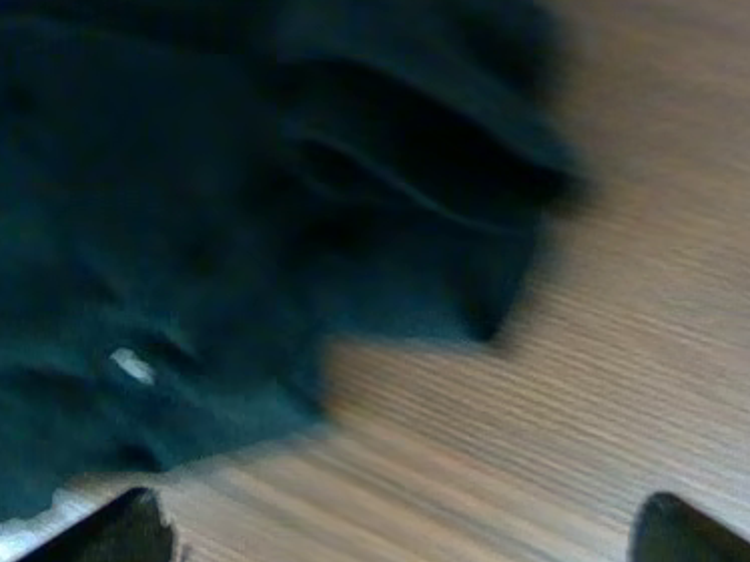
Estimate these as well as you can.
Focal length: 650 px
### For the fingers to point straight at the dark fabric seen at (179, 157), how much horizontal and vertical travel is needed?
left: 61 mm; up: 29 mm

